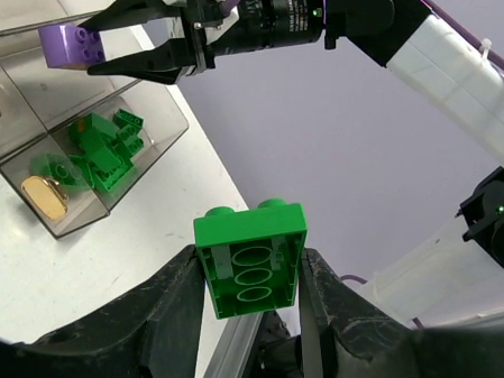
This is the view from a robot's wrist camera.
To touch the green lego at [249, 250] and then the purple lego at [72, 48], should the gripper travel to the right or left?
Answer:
left
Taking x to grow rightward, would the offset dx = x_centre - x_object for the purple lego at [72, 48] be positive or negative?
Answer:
positive
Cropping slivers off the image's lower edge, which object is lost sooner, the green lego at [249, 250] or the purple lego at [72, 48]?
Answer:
the green lego
